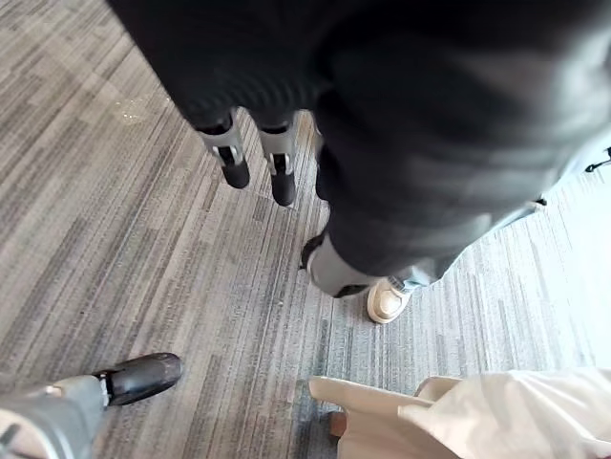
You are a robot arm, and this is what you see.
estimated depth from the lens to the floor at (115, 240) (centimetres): 56.6
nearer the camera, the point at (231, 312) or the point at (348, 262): point at (348, 262)
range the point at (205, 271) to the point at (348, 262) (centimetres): 57.8
